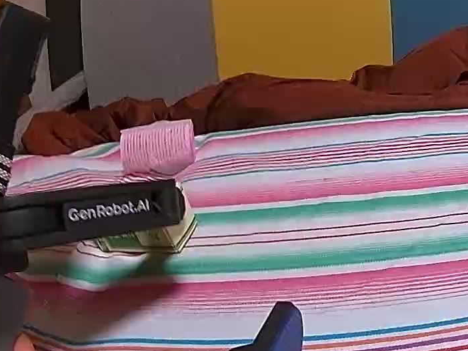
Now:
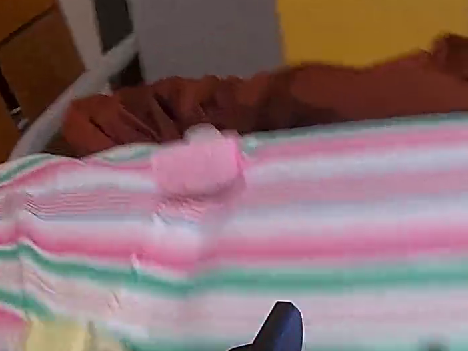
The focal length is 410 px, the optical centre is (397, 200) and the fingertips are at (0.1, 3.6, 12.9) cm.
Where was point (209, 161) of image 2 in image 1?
[169, 141]
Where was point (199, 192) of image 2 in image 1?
[159, 168]
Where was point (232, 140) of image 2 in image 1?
[188, 124]
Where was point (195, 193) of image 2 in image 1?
[156, 169]
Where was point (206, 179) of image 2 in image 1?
[167, 156]
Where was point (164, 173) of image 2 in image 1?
[129, 152]
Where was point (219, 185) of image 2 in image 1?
[177, 162]
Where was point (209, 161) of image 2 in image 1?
[169, 141]
